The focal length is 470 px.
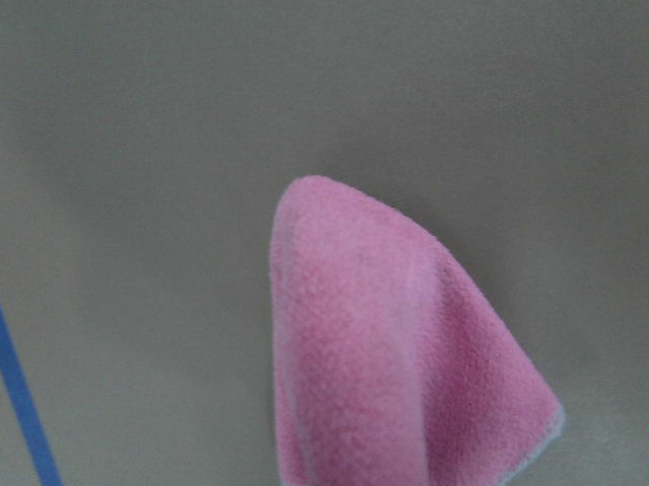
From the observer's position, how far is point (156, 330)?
18.5cm

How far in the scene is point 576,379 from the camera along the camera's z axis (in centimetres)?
17.2

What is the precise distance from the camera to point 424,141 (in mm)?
159

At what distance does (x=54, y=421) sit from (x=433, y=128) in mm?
194

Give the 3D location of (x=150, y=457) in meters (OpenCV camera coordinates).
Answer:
(-0.073, 0.091, 0.199)

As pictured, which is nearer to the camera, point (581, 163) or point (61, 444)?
point (581, 163)

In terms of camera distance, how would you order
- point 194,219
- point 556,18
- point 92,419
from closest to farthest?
1. point 556,18
2. point 194,219
3. point 92,419

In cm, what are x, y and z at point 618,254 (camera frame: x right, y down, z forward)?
(10.0, 0.4, 16.0)

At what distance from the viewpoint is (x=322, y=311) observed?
0.133 meters

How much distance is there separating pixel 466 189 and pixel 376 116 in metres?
0.039

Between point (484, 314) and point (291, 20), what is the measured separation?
0.382ft

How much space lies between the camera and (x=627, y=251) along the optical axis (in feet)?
0.524

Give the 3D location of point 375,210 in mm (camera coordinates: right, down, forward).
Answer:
(17, -11, 154)

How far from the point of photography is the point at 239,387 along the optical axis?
187 mm

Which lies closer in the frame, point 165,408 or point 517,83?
point 517,83

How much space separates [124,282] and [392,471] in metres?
0.120

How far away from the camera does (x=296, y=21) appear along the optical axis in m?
0.155

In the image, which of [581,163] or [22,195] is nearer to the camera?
[581,163]

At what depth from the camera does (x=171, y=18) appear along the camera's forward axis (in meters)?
0.159

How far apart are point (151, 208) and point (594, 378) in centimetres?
17.3

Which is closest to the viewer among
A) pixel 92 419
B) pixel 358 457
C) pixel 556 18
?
pixel 358 457

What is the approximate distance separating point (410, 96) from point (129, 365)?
149 millimetres

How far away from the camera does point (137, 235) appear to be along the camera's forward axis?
177 millimetres
